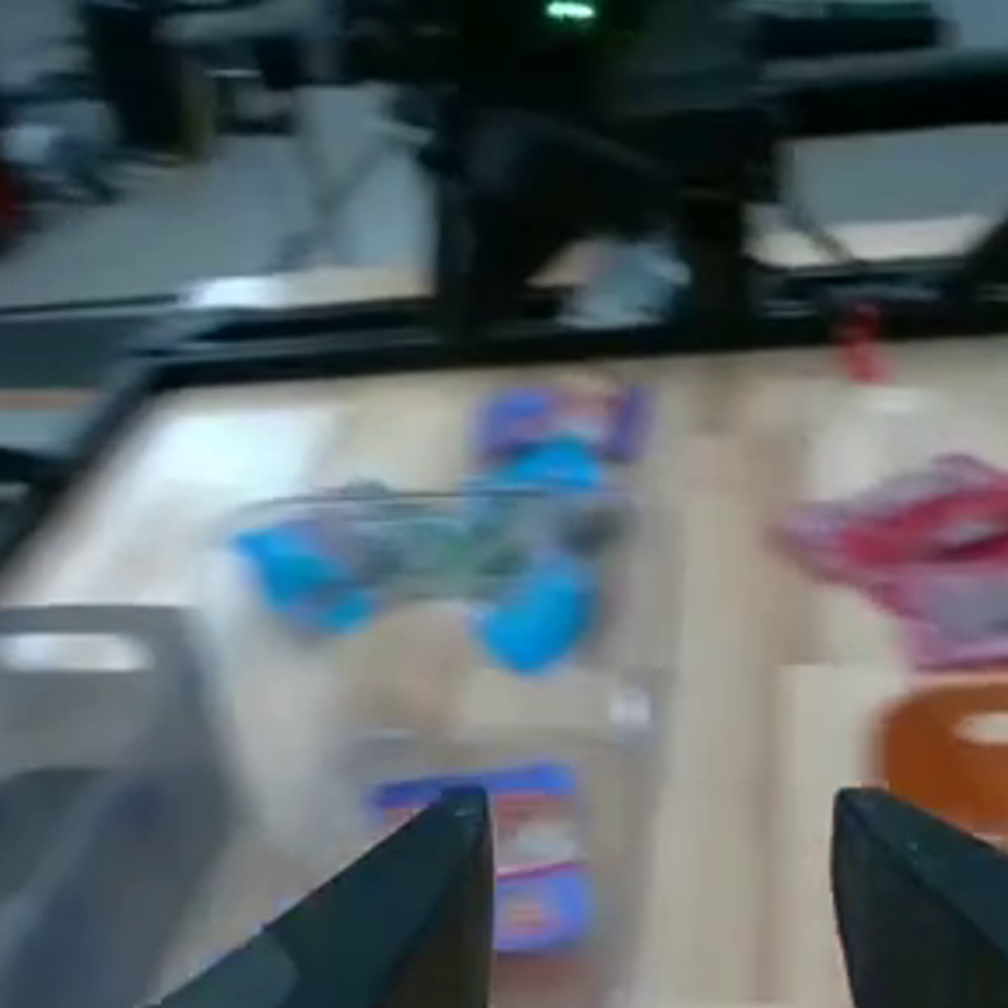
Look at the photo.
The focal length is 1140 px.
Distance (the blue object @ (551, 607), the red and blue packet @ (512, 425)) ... 17.9 centimeters
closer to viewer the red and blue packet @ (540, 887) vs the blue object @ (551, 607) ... the red and blue packet
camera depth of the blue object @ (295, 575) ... 53.0 centimeters
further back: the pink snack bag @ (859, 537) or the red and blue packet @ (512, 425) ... the red and blue packet
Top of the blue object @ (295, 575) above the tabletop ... 2.7 centimeters
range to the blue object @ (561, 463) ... 59.4 centimeters
